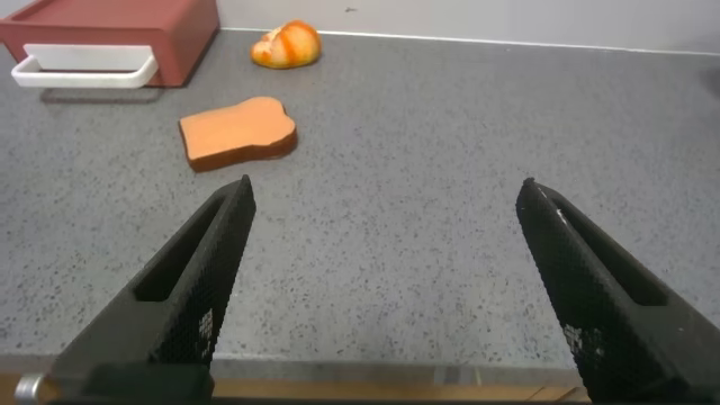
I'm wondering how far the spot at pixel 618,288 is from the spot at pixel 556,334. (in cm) I get 22.9 cm.
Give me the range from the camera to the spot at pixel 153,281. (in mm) Its depth is about 78 mm.
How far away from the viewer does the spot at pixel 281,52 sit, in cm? Estimated at 51.9 cm.
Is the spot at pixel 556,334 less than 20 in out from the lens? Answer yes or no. yes
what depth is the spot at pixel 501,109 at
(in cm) Close to 48.4 cm.
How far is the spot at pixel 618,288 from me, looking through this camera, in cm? Maybe 7.7 cm.
